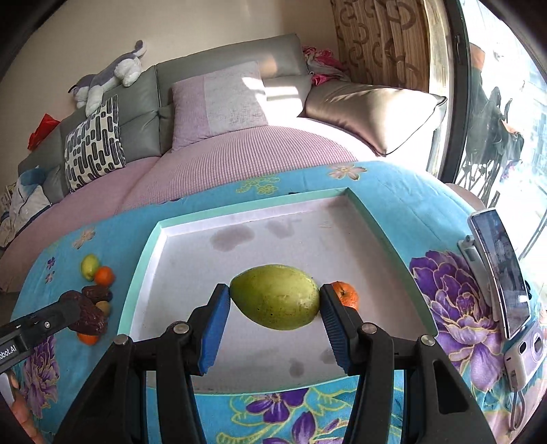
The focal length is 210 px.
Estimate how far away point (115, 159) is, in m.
0.69
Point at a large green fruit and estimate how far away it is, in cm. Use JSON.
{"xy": [275, 297], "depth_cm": 10.4}
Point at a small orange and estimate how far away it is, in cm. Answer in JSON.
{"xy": [346, 294], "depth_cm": 16.6}
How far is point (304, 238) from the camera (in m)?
0.26
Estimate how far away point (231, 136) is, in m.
0.64
